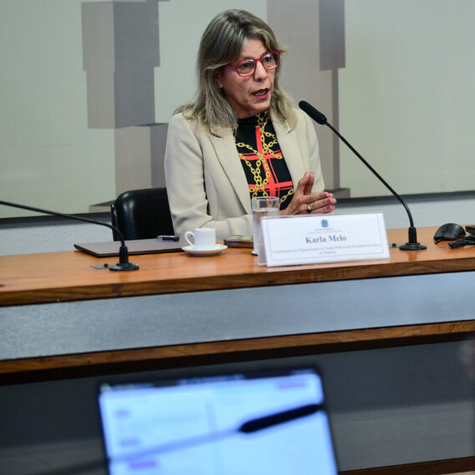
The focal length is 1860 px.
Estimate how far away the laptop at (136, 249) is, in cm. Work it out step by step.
Edges: (77, 250), (184, 243)
Real size ≈ 26.3 cm
Apparent size = √((184 − 77)² + (250 − 243)²) = 107 px
Depth = focal length × real size ÷ apparent size = 1860 × 26.3 ÷ 107 = 457.2 cm
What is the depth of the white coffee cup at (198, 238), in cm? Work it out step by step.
Edges: (184, 238), (215, 238)
Real size ≈ 7.4 cm
Apparent size = 215 − 184 = 31 px
Depth = focal length × real size ÷ apparent size = 1860 × 7.4 ÷ 31 = 444.0 cm
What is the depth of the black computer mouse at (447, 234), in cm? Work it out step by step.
Edges: (433, 235), (465, 231)
Real size ≈ 7.9 cm
Apparent size = √((465 − 433)² + (235 − 231)²) = 32 px
Depth = focal length × real size ÷ apparent size = 1860 × 7.9 ÷ 32 = 459.2 cm
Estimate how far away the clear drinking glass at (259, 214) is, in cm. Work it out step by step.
Edges: (262, 197), (264, 264)
Real size ≈ 15.7 cm
Apparent size = √((264 − 262)² + (264 − 197)²) = 67 px
Depth = focal length × real size ÷ apparent size = 1860 × 15.7 ÷ 67 = 435.9 cm
